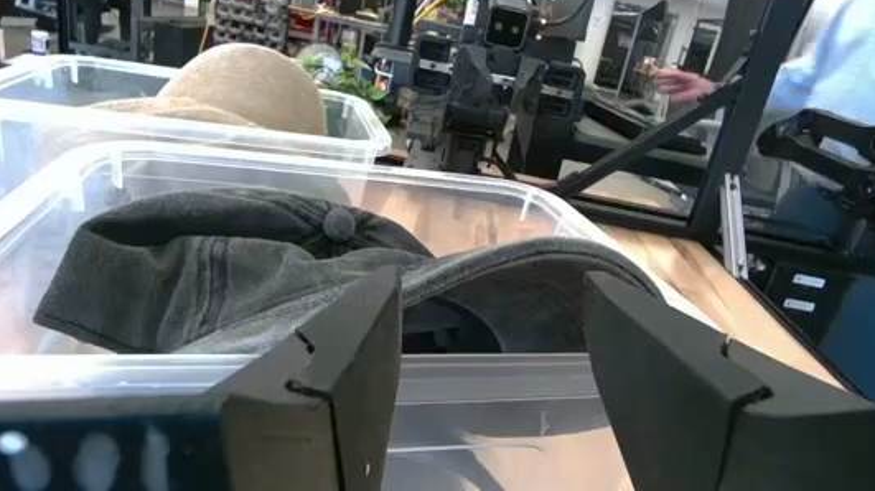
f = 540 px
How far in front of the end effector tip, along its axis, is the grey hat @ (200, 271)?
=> 8.0 cm
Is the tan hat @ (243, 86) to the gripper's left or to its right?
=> left
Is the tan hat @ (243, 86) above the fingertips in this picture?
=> yes
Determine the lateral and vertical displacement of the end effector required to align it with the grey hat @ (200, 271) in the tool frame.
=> left by 10.4 cm / down by 3.7 cm
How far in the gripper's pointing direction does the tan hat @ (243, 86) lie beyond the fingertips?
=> 28.9 cm
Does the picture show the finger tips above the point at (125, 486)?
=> yes
